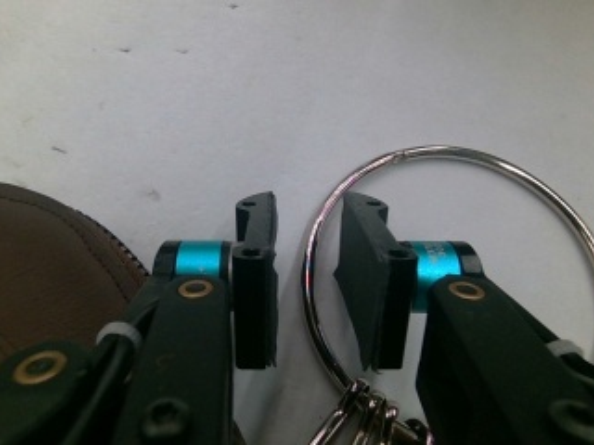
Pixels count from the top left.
**Question:** Quick one: depth of the point at <537, 258>?
Options: 0.08 m | 0.12 m | 0.04 m | 0.06 m
**Answer:** 0.12 m

**Question:** camera distance: the point at <69, 266> less than the point at <0, 102>?
Options: No | Yes
**Answer:** Yes

**Question:** How far is the point at <186, 286> from me, looking through this camera?
Options: 0.13 m | 0.07 m
**Answer:** 0.07 m

**Question:** So how far is the point at <440, 47> from the point at <307, 286>?
Options: 0.06 m | 0.03 m | 0.10 m | 0.18 m
**Answer:** 0.10 m

**Question:** What depth would a depth sensor at the camera report for the point at <440, 47>?
Options: 0.08 m | 0.28 m | 0.51 m | 0.15 m
**Answer:** 0.15 m

**Question:** In the actual world, the point at <69, 266> is how far from the point at <537, 258>?
Options: 0.25 m | 0.12 m
**Answer:** 0.12 m

**Question:** Depth-wise, which is further back, the point at <307, 286> or the point at <264, 279>?
Options: the point at <307, 286> | the point at <264, 279>
**Answer:** the point at <307, 286>

